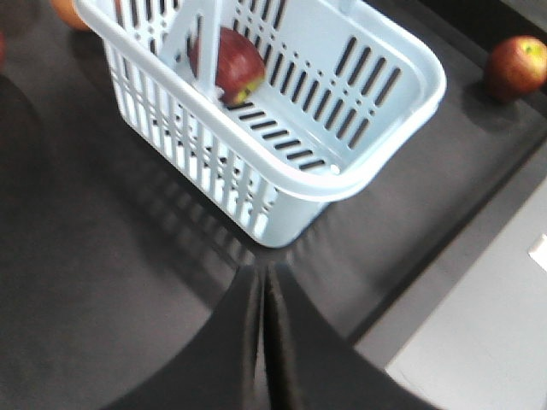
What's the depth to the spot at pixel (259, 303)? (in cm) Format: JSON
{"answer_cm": 9.5}
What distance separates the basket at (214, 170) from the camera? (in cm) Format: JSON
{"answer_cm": 34.2}
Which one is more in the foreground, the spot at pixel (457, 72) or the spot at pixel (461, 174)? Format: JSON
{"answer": "spot at pixel (461, 174)"}
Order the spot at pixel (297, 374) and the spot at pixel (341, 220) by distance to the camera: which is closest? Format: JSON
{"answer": "spot at pixel (297, 374)"}
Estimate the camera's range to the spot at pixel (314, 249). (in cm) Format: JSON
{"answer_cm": 40.1}
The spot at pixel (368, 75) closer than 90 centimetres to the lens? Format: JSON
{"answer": true}
